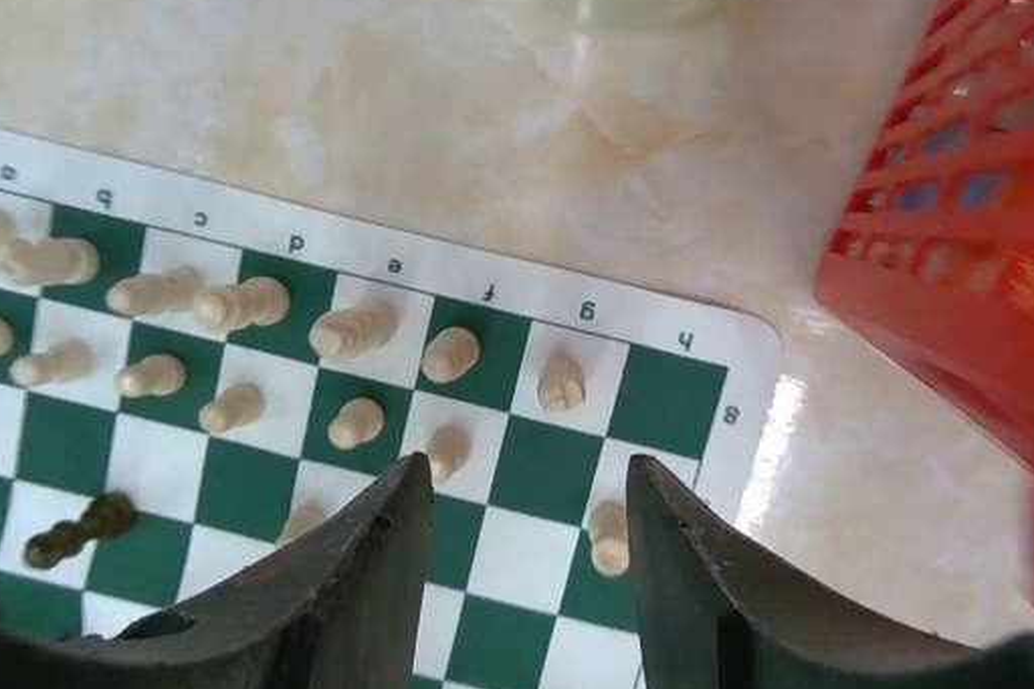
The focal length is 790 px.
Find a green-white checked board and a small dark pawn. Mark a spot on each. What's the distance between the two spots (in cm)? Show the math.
Green-white checked board: at (530, 645), depth ≈ 31.2 cm
Small dark pawn: at (108, 518), depth ≈ 29.8 cm
Gap across the image ≈ 16.8 cm
Depth gap = 31.2 - 29.8 = 1.4 cm
Straight-line distance = sqrt(gap across the image^2 + depth gap^2) = sqrt(16.8^2 + 1.4^2) = 16.9 cm
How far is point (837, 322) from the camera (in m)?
0.290
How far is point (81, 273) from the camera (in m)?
0.290
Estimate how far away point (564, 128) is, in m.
0.284
